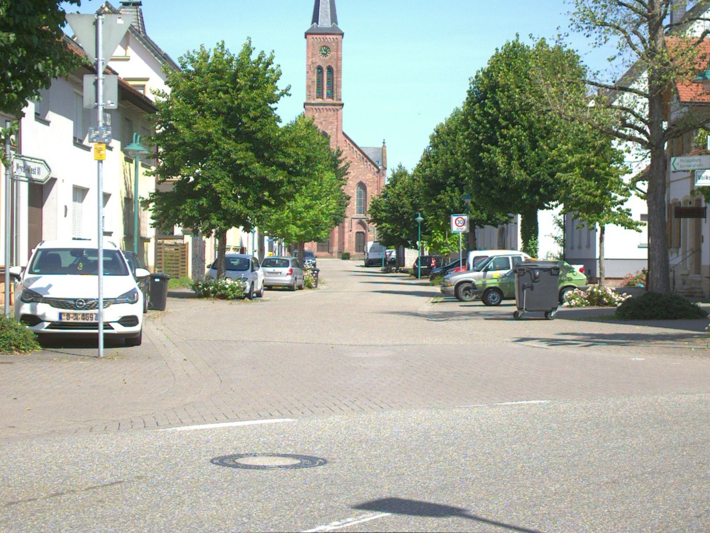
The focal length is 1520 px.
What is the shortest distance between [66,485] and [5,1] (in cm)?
1150

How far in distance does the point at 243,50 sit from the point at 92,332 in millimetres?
32534

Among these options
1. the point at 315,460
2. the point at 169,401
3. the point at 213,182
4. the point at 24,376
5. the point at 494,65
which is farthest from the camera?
the point at 494,65

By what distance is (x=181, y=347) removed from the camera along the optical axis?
2150 centimetres

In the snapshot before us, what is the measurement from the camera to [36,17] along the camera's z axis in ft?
63.9

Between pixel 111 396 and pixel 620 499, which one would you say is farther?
pixel 111 396

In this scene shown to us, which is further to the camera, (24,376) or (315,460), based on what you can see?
(24,376)

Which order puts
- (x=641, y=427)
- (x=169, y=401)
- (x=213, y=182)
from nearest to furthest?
(x=641, y=427) → (x=169, y=401) → (x=213, y=182)

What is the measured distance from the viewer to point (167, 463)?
10.1 meters

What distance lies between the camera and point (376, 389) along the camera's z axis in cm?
1560

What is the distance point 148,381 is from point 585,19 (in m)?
19.4

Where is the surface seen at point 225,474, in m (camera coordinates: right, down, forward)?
(-0.83, 1.32, 9.77)

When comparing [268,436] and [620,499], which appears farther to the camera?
[268,436]

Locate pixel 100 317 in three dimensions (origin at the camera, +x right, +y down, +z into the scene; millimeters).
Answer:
(-3447, 685, 20563)

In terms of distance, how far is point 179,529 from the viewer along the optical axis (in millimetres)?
7906

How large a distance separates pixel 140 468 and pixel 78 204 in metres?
32.8

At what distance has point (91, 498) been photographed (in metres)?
8.73

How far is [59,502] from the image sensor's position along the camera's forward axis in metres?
8.68

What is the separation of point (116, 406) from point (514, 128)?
44682mm

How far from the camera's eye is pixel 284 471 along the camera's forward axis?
990 centimetres

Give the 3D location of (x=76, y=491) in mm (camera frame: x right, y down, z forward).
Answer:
(-1648, 1315, 8988)

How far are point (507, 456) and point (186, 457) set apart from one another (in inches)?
88.5

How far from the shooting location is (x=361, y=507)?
340 inches
